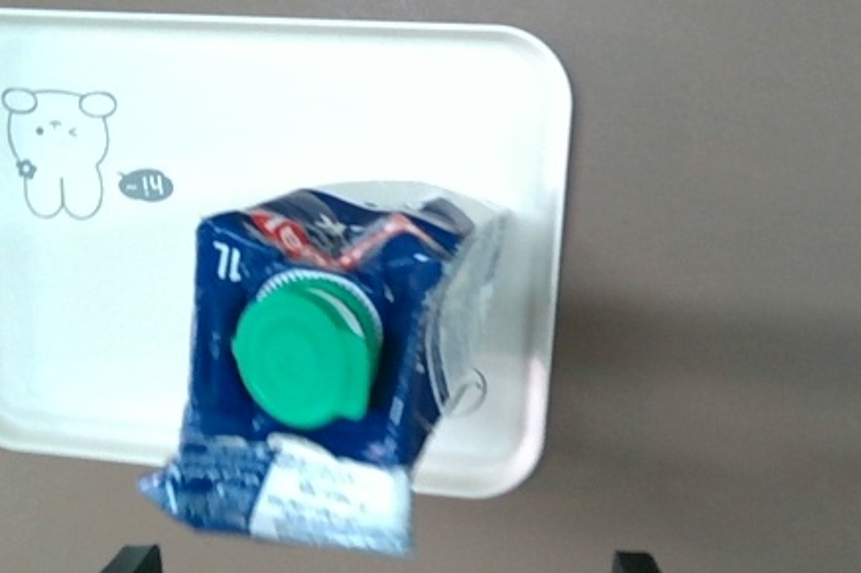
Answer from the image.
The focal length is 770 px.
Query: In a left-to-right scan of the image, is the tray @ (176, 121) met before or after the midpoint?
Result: before
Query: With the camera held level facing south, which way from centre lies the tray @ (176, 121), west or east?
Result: east
